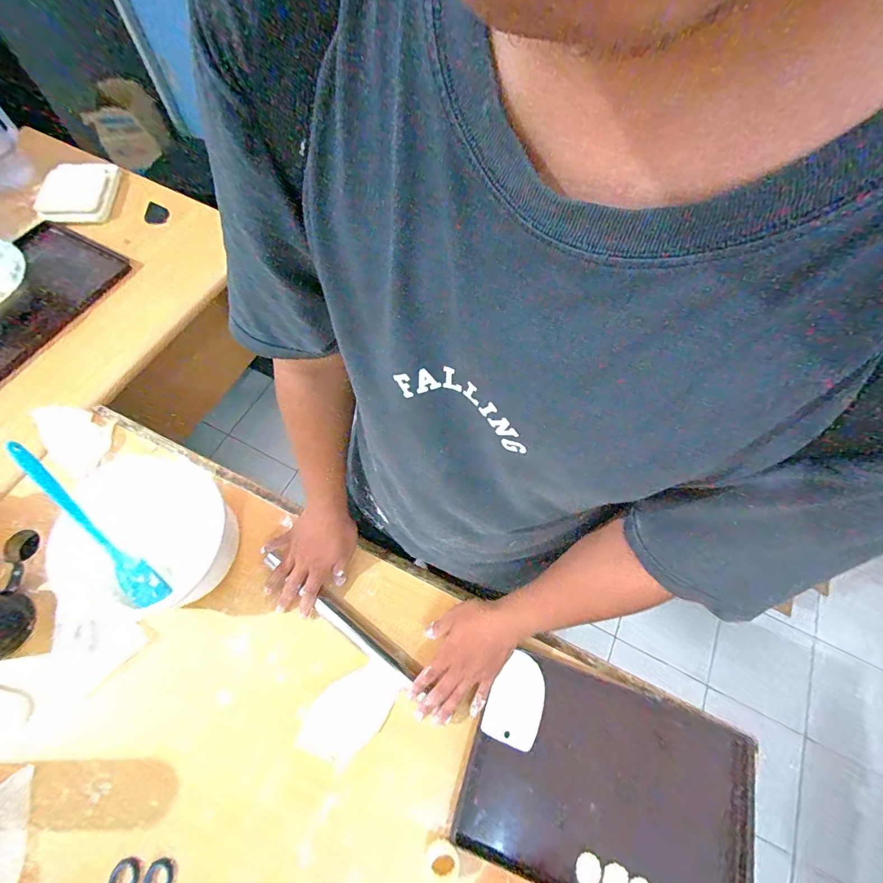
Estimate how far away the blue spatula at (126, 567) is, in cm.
55.2
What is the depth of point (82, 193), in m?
0.91
